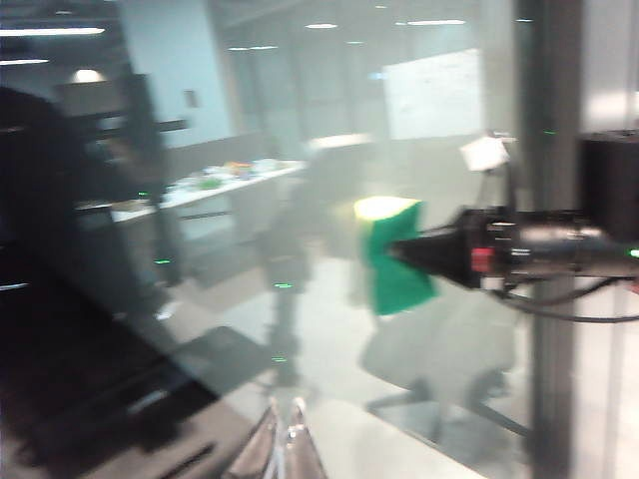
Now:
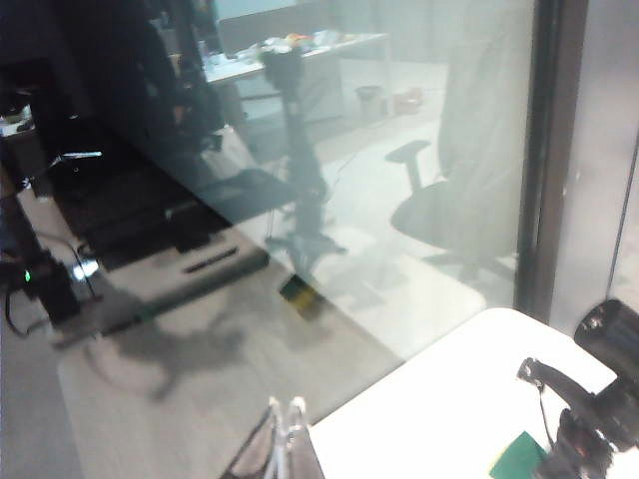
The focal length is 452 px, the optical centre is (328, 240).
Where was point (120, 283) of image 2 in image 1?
out of view
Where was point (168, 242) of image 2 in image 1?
[129, 443]
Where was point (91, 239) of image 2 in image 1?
[34, 440]
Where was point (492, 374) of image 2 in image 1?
out of view
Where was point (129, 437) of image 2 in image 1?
out of view
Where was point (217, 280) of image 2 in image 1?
out of view
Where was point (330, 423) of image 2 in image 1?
out of view
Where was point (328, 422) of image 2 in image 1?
out of view
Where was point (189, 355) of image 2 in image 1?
out of view
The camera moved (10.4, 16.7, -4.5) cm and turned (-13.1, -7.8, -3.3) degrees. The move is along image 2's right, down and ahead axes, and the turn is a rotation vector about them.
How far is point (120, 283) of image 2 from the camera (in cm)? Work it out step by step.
In image 1: out of view, so can't triangulate
Depth ≈ 104.5 cm
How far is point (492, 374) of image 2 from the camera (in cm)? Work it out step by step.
In image 1: out of view, so can't triangulate
Depth ≈ 71.2 cm
